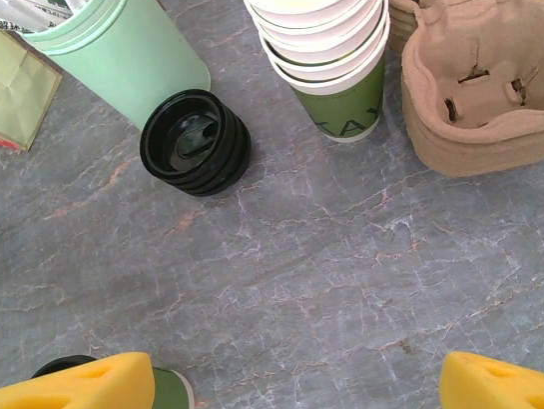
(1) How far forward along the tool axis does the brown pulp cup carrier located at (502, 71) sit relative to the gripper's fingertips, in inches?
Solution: Around 9.3 inches forward.
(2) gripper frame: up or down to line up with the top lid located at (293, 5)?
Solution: It's up.
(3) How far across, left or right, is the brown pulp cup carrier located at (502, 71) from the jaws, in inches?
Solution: It's 6.0 inches to the right.
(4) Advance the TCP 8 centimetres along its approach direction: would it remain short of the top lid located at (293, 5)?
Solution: yes
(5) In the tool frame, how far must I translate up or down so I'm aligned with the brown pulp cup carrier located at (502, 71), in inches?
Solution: It's 1.9 inches up in the gripper's frame.
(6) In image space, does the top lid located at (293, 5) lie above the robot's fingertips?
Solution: Yes.
